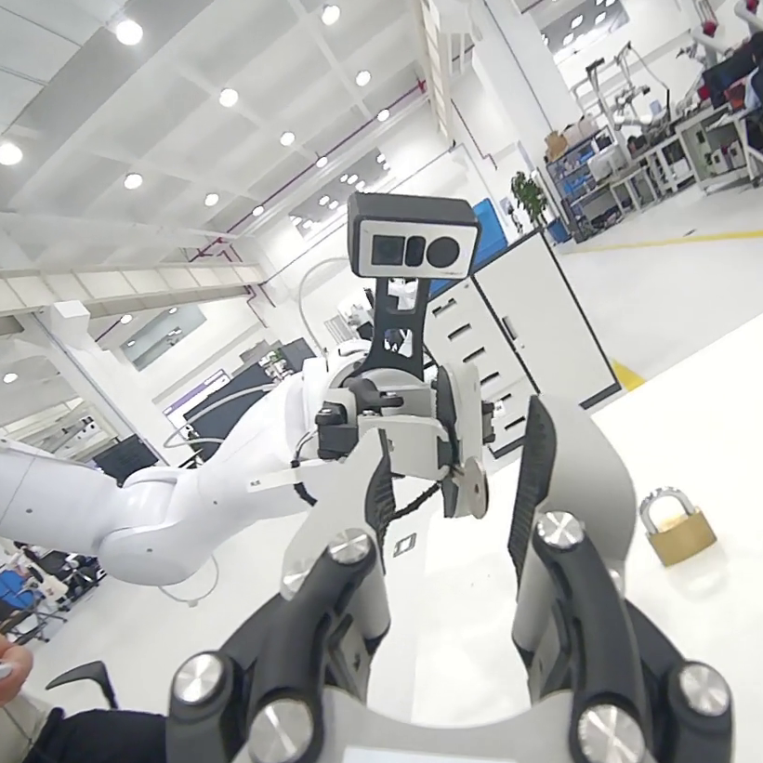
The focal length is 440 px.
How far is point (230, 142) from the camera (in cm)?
466.5
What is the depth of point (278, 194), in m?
5.803
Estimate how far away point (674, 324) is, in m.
2.411
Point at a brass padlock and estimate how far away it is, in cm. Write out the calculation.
Pixel: (679, 538)
Endpoints: (648, 538), (698, 509)
Apparent span = sqrt((698 - 648)^2 + (538 - 509)^2) = 58 px
True span: about 4.1 cm
Depth = focal length * true span / apparent span = 440 * 4.1 / 58 = 31.1 cm
